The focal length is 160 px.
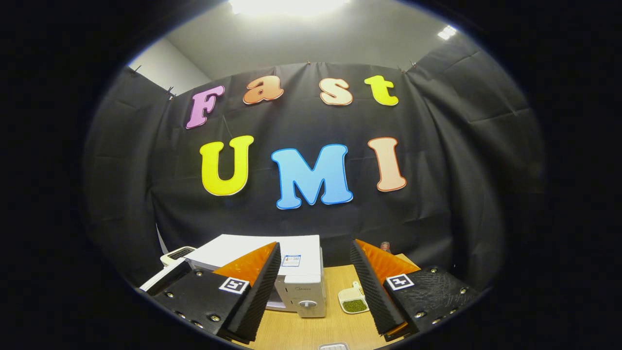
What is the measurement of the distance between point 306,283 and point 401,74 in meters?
1.29

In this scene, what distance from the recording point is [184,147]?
62.7cm

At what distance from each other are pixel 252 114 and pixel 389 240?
3.107 ft

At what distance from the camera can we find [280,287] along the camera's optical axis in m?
0.26

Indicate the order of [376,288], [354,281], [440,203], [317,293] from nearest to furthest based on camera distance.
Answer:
[376,288], [317,293], [354,281], [440,203]

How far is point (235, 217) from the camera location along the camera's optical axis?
0.62 metres

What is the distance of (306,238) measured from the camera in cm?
49.6

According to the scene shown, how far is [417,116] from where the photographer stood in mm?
650

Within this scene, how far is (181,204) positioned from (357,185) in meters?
0.91

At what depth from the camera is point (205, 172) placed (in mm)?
622

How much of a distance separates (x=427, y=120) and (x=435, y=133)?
0.310 feet

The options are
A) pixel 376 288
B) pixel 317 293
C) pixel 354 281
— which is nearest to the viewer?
pixel 376 288

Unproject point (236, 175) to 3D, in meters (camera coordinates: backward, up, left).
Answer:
(-0.629, 0.015, 0.335)

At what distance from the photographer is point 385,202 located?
2.114ft

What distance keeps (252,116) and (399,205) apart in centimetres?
84.4

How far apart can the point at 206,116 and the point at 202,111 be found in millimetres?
70

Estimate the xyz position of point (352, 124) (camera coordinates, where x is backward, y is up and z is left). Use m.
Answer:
(-0.674, 0.288, -0.188)

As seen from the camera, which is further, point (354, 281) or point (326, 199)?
point (326, 199)

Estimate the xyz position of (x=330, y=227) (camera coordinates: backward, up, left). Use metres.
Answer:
(-0.632, -0.241, -0.075)

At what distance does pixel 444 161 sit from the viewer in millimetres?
571

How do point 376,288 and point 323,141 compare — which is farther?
point 323,141

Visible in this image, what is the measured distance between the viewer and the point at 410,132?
0.66 m
